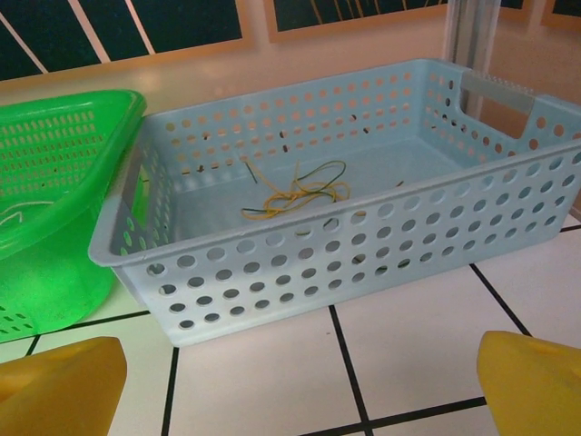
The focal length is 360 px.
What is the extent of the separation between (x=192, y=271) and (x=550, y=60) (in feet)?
1.266

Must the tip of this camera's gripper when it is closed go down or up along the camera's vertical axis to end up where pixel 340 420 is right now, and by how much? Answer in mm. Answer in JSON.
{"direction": "down", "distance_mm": 62}

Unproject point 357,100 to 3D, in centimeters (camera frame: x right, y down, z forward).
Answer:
(6.7, -12.2, 35.9)

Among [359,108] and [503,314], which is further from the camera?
[359,108]

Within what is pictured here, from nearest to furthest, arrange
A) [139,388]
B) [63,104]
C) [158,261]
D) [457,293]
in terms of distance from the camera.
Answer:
1. [158,261]
2. [139,388]
3. [457,293]
4. [63,104]

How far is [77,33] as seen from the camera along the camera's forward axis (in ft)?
1.306

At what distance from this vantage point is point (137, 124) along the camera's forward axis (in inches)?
11.51

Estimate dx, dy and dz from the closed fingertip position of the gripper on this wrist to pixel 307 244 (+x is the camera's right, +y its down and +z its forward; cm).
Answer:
(0.7, -2.2, 9.3)

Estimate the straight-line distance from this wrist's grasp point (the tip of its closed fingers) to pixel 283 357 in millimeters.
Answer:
121

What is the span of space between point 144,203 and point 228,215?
79 mm

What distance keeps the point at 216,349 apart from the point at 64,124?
0.296 metres

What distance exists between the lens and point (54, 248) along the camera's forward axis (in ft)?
0.645

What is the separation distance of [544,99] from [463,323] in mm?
159

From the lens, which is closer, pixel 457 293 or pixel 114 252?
pixel 114 252

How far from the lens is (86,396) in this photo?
7.9 centimetres

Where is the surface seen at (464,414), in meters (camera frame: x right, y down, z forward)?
(0.083, 0.091, 0.168)

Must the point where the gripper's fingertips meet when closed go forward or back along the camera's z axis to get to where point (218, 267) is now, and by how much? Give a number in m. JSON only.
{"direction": "forward", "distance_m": 0.087}

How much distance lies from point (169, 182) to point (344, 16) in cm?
28.5

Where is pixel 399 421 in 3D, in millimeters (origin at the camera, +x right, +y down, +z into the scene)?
(52, 95, 170)

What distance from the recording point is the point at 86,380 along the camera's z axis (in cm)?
7.9

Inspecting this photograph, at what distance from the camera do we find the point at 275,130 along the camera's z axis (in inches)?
13.93

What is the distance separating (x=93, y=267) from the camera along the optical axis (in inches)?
8.82

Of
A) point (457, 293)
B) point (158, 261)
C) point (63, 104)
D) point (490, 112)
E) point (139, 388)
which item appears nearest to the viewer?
point (158, 261)

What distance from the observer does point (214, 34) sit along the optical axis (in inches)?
16.40

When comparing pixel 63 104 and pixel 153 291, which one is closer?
pixel 153 291

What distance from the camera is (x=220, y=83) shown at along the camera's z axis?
17.62 inches

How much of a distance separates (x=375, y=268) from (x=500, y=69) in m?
0.343
